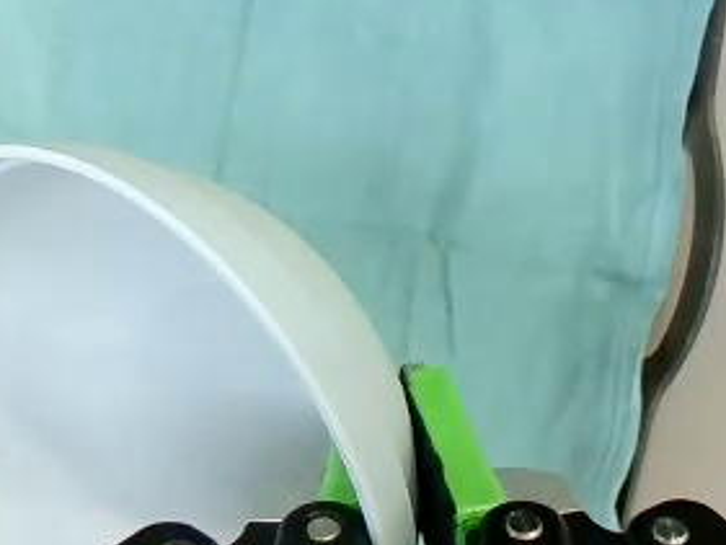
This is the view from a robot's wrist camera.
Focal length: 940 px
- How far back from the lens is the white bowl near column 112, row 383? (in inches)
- ~7.1 in
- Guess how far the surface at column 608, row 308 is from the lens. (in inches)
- ~14.3 in
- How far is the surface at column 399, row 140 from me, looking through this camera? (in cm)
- ~38.6 cm
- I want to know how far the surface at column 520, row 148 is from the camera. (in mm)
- ~371 mm
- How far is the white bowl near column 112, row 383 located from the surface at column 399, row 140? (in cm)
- ~22.9 cm
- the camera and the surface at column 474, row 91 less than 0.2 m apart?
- no
